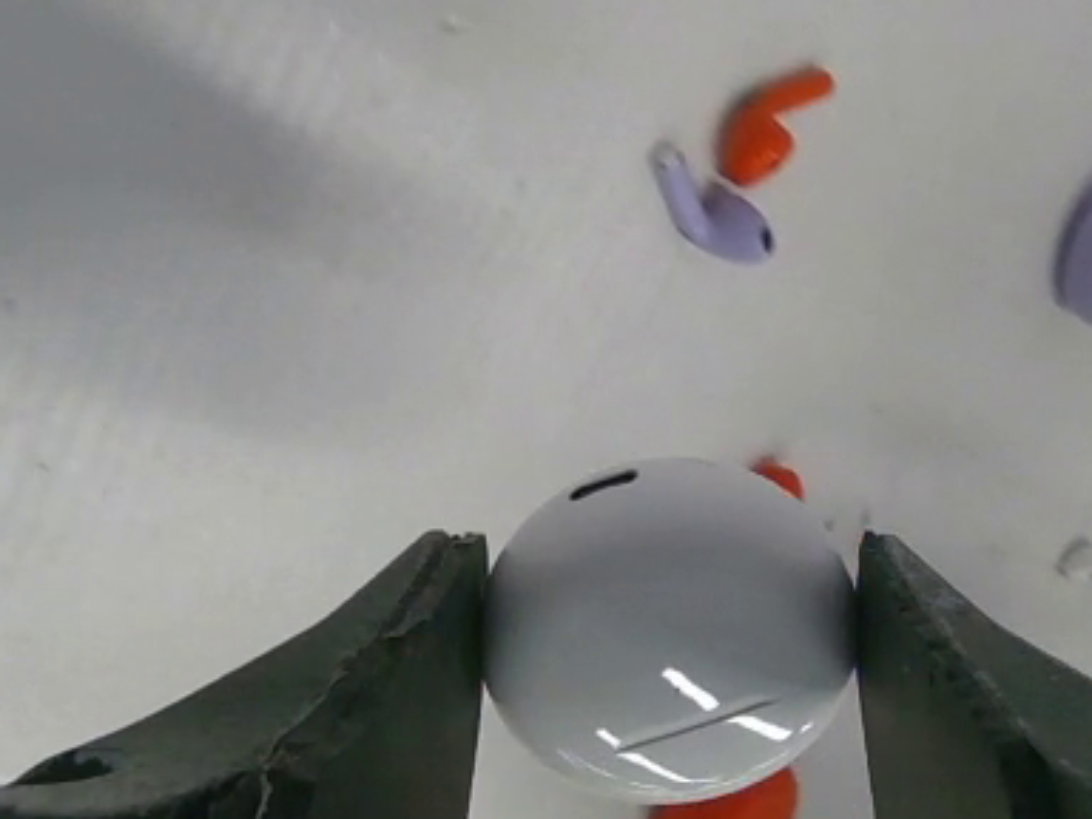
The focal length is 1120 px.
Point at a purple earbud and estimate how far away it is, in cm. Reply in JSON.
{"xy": [718, 220], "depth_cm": 23.9}
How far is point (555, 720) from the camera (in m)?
0.138
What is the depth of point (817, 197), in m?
0.263
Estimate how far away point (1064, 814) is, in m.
0.067
